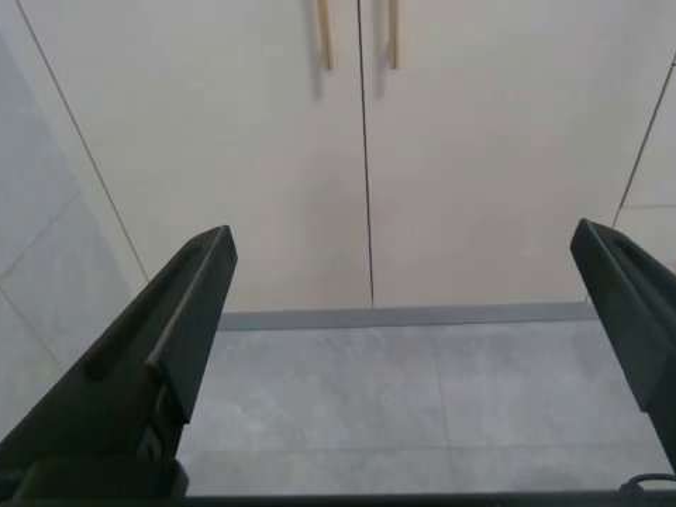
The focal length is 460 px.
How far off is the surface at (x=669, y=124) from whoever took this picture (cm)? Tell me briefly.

Along the camera's viewing axis, the surface at (x=669, y=124) is 62.8 cm out.

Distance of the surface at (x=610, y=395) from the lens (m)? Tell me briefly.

From the viewpoint of this photo, the surface at (x=610, y=395) is 0.829 m away.

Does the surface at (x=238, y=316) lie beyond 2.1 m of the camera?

No

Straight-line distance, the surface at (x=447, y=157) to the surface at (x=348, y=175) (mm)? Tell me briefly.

Measured point to point, the surface at (x=447, y=157) and the surface at (x=348, y=175) are 151 mm apart.

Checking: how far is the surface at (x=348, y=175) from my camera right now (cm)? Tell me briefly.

From the lens, the surface at (x=348, y=175) is about 70.7 cm away.

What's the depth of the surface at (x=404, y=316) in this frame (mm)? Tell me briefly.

The z-distance from the camera to the surface at (x=404, y=316) is 982 mm.

